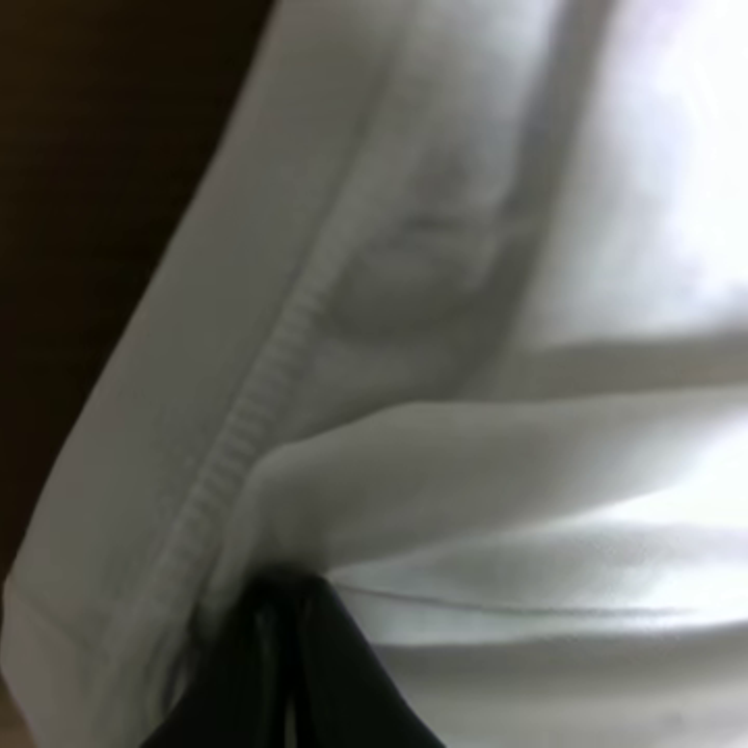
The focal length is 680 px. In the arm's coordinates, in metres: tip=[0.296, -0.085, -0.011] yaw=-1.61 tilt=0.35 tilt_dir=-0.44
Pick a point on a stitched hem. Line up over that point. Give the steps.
Stitched hem: at (244, 445)
Where the gripper would land: (278, 603)
Gap right in the picture ~ -0.005 m
Gap up in the picture ~ 0.024 m
Picture right, in the arm's axes = (cos(yaw), sin(yaw)) = (cos(-1.61), sin(-1.61)) = (-0.039, -0.999)
Picture up, in the arm's axes = (-sin(yaw), cos(yaw)) = (0.999, -0.039)
Move = gap right * picture right + gap up * picture up = -0.005 * (-0.039, -0.999) + 0.024 * (0.999, -0.039) = (0.024, 0.004) m
New position = tip + move = (0.296, -0.085) + (0.024, 0.004) = (0.320, -0.081) m
Distance to move = sqrt(0.024**2 + 0.004**2) = 0.024 m
Lined up before the move (within 0.02 m)? 0.024 >= 0.02, so no
